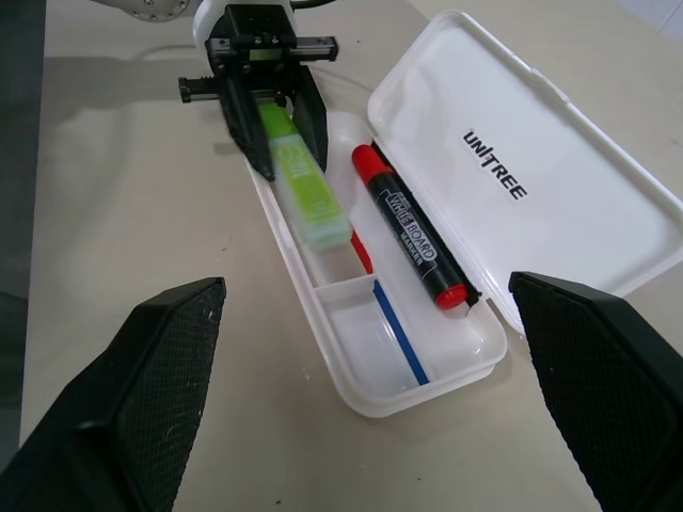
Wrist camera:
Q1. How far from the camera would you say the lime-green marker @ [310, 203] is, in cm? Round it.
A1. About 23 cm.

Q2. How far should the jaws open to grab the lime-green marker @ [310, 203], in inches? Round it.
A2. About 1 in.

